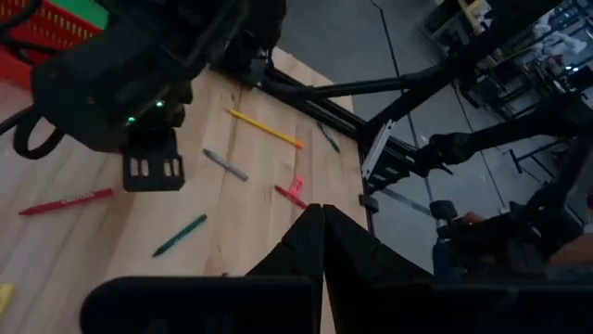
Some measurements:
With the gripper as reference, the red crayon at pixel (77, 199) sits to the left.
Depth-wise, along the approach, the red crayon at pixel (77, 199) lies in front of the fingers by 21.9 cm.
